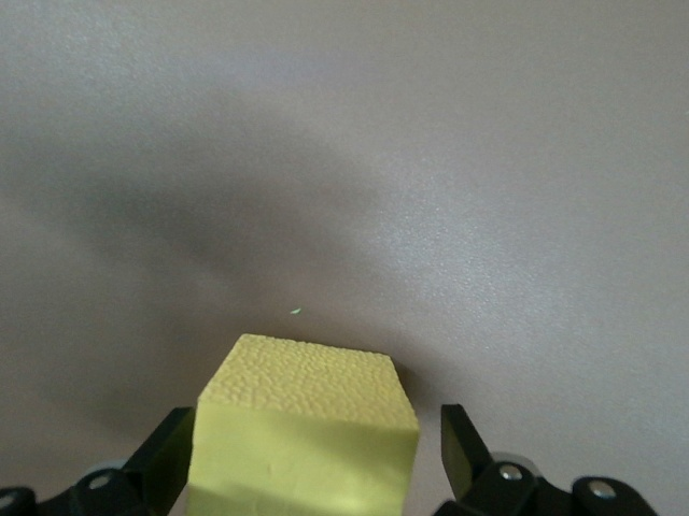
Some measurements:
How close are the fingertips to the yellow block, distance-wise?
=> 6.0 cm
